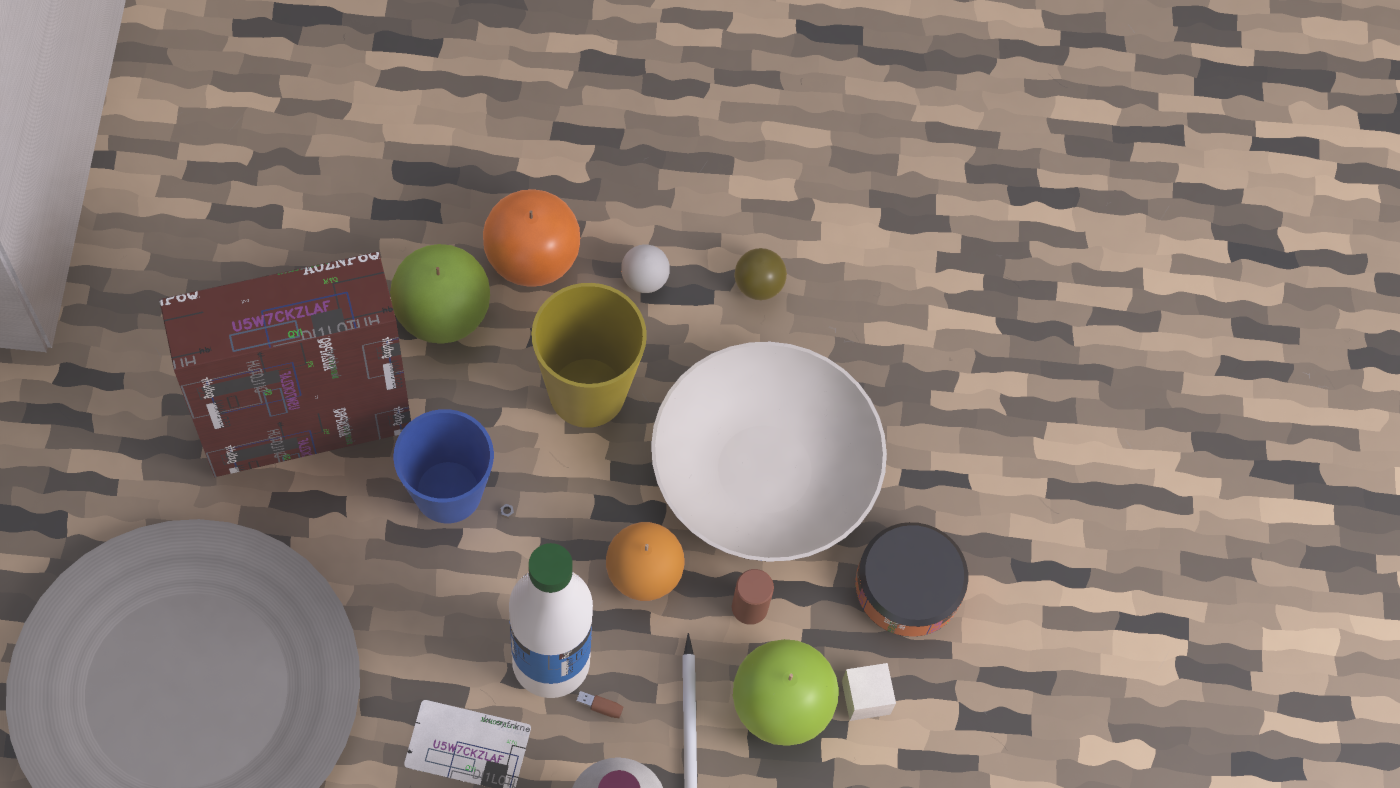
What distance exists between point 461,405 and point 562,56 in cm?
33.5

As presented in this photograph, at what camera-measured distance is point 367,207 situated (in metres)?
1.947

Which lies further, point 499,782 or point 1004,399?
point 1004,399

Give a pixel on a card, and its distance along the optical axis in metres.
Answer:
[467,745], 1.775 metres

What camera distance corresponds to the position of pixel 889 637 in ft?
5.999

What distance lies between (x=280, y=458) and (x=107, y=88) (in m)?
0.374

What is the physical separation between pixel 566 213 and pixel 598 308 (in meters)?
0.100

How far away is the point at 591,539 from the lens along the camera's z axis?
6.055 feet

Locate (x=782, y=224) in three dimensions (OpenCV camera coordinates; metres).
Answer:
(0.069, -0.142, 1.963)

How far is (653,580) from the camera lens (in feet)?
5.858

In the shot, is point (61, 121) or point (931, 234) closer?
point (61, 121)

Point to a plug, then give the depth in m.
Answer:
[600, 705], 1.782 m

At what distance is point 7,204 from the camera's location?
67.54 inches

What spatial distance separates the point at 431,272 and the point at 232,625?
314 millimetres

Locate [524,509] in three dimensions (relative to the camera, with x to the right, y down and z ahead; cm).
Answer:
(-13.9, 9.1, 185.2)

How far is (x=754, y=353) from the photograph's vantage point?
6.148 ft

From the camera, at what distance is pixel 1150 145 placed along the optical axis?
2.013m

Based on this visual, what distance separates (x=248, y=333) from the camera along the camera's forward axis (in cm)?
166.5
